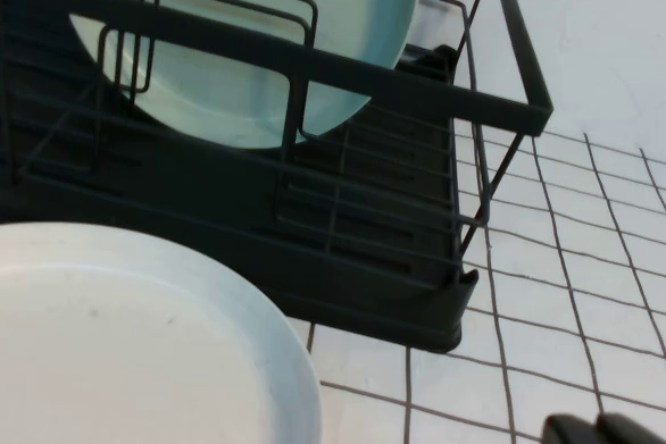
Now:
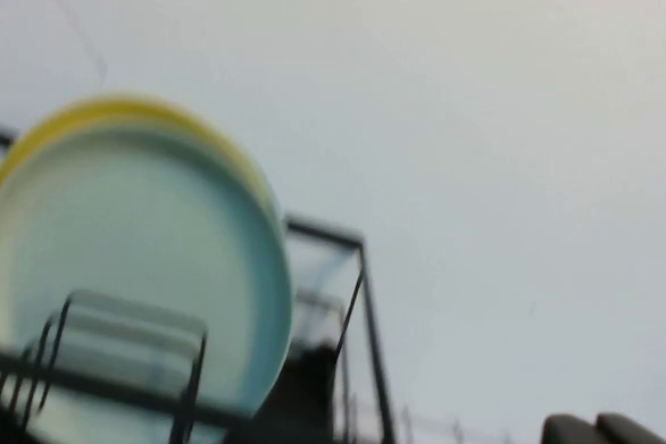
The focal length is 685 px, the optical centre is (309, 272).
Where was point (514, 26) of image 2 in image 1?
out of view
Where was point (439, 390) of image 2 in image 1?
[568, 96]
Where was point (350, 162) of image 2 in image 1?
out of view
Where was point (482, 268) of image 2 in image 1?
out of view
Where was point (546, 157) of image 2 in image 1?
out of view
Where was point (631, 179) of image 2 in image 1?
out of view
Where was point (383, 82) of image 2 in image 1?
out of view
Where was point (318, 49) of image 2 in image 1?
out of view
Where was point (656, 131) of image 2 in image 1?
out of view
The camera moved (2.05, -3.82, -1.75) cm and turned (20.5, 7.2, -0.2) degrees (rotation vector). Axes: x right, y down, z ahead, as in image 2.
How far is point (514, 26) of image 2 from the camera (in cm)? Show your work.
Match in image 1: out of view, so can't triangulate
Estimated depth ~ 50.5 cm
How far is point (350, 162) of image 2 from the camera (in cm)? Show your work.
Match in image 1: out of view, so can't triangulate
Estimated depth ~ 54.1 cm
